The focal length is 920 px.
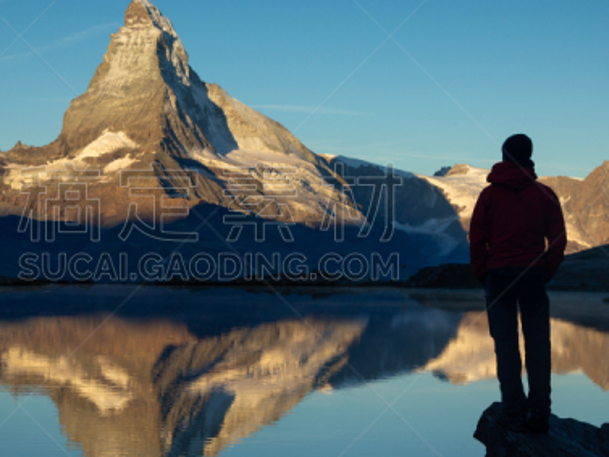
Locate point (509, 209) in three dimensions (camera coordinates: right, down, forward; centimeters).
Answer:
(214, -20, 994)

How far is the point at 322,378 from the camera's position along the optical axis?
2951cm

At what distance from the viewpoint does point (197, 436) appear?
18.6m

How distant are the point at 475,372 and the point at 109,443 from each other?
1822 centimetres

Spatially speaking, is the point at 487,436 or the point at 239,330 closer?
the point at 487,436

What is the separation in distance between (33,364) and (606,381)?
18.5m

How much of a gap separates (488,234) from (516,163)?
83 centimetres

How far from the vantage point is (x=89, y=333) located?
45.9 metres

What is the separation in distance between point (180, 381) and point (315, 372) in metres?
5.47

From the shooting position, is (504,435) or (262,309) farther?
(262,309)

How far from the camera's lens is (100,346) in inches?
1512

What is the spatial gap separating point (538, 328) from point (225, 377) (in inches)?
780

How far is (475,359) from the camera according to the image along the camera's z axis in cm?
3743

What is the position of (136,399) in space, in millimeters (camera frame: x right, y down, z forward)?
(-4380, 4471, 23555)

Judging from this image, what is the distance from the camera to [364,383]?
2837cm

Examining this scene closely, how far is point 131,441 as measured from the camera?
17643mm

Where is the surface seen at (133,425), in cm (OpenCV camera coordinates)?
(-371, 428, 1959)

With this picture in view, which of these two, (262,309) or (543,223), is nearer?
(543,223)

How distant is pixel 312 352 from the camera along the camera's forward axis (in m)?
38.2

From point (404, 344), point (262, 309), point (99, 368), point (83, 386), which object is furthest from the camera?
point (262, 309)

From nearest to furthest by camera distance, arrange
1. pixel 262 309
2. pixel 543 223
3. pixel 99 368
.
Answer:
pixel 543 223
pixel 99 368
pixel 262 309

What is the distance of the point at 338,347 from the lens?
40830 mm

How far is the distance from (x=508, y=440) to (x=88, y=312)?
5933 cm
